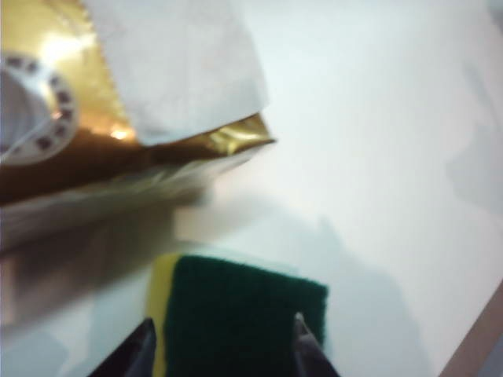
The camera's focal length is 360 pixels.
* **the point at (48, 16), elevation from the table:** 6.3cm
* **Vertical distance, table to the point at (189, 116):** 5.8cm
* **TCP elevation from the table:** 5.3cm
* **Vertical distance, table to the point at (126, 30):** 6.1cm
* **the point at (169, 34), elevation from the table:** 5.9cm
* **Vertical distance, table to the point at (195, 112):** 5.8cm
